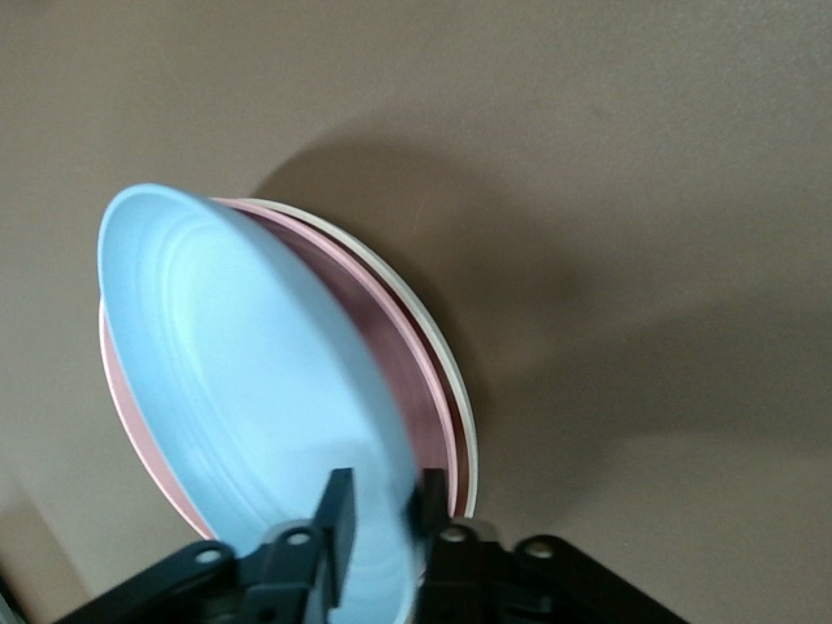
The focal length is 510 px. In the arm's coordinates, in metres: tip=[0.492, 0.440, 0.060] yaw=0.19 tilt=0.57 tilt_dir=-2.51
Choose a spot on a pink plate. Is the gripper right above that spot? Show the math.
Pink plate: at (397, 358)
Where the gripper would land: (429, 449)
Offset right in the image ~ -0.016 m
Offset up in the image ~ 0.033 m
Image right, in the arm's axes = (cos(yaw), sin(yaw)) = (cos(0.19), sin(0.19)) = (0.982, 0.189)
Image up, in the arm's axes = (-sin(yaw), cos(yaw)) = (-0.189, 0.982)
Move = offset right * image right + offset up * image up = -0.016 * (0.982, 0.189) + 0.033 * (-0.189, 0.982) = (-0.022, 0.029) m
Target = tip + move = (0.492, 0.440) + (-0.022, 0.029) = (0.470, 0.469) m
Length of the move = sqrt((-0.022)**2 + 0.029**2) = 0.036 m
Lined up (within 0.02 m)? 0.036 >= 0.02, so no
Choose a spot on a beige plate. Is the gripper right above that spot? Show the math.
Beige plate: at (449, 377)
Where the gripper would land: (429, 449)
Offset right in the image ~ 0.004 m
Offset up in the image ~ 0.028 m
Image right, in the arm's axes = (cos(yaw), sin(yaw)) = (cos(0.19), sin(0.19)) = (0.982, 0.189)
Image up, in the arm's axes = (-sin(yaw), cos(yaw)) = (-0.189, 0.982)
Move = offset right * image right + offset up * image up = 0.004 * (0.982, 0.189) + 0.028 * (-0.189, 0.982) = (-0.001, 0.028) m
Target = tip + move = (0.492, 0.440) + (-0.001, 0.028) = (0.491, 0.468) m
Length of the move = sqrt((-0.001)**2 + 0.028**2) = 0.028 m
Lined up (within 0.02 m)? 0.028 >= 0.02, so no
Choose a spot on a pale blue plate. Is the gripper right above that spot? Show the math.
Pale blue plate: at (248, 377)
Where the gripper would land: (429, 449)
Offset right in the image ~ -0.086 m
Offset up in the image ~ 0.012 m
Image right, in the arm's axes = (cos(yaw), sin(yaw)) = (cos(0.19), sin(0.19)) = (0.982, 0.189)
Image up, in the arm's axes = (-sin(yaw), cos(yaw)) = (-0.189, 0.982)
Move = offset right * image right + offset up * image up = -0.086 * (0.982, 0.189) + 0.012 * (-0.189, 0.982) = (-0.087, -0.004) m
Target = tip + move = (0.492, 0.440) + (-0.087, -0.004) = (0.405, 0.436) m
Length of the move = sqrt((-0.087)**2 + (-0.004)**2) = 0.087 m
Lined up (within 0.02 m)? 0.087 >= 0.02, so no
